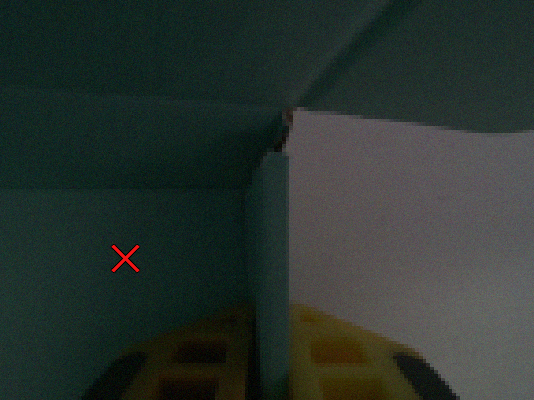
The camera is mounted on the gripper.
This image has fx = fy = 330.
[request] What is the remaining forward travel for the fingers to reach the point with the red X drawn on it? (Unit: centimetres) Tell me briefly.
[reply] Approx. 0.6 centimeters.
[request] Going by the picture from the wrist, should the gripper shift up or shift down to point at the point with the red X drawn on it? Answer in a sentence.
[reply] Up, toward the point with the red X drawn on it.
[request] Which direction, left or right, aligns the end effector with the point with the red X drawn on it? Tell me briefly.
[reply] Hmm, left.
